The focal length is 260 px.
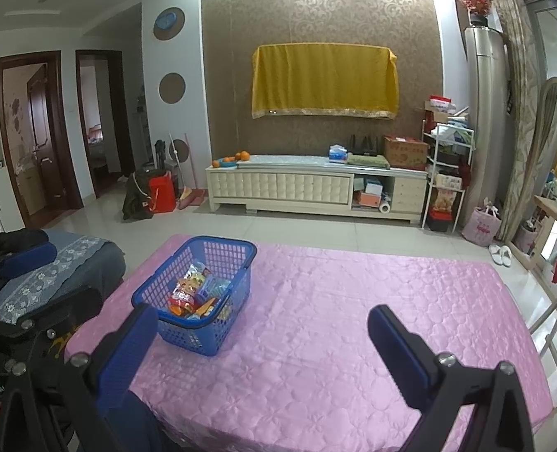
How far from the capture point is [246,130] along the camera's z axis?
2.048 meters

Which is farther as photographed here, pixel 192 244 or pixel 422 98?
pixel 422 98

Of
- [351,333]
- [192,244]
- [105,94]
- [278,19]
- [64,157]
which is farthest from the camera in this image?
[105,94]

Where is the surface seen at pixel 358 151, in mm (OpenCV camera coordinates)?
(626, -581, 1852)

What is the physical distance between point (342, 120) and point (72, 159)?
9.410ft

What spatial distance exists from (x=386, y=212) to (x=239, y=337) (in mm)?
1604

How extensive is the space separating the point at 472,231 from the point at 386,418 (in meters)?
1.764

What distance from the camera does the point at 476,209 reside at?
1.436 m

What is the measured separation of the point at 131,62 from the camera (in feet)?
8.337

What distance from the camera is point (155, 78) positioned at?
189.1 centimetres

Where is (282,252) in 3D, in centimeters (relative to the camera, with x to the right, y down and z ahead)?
(1.0, 7.8, 73.4)

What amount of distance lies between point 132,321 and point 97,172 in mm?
4694

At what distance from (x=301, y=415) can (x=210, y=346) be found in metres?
0.197

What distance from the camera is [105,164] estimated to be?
3.532 meters

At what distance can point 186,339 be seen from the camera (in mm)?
392

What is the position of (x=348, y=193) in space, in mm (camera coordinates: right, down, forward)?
(508, -237, 1773)

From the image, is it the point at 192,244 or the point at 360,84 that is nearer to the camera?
the point at 192,244

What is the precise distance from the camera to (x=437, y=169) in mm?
1513

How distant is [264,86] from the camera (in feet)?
5.787

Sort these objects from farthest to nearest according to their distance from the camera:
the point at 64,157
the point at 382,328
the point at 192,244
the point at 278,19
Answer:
1. the point at 64,157
2. the point at 278,19
3. the point at 192,244
4. the point at 382,328

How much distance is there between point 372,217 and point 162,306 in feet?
5.630

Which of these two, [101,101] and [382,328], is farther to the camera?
[101,101]

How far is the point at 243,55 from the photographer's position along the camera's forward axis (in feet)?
5.658
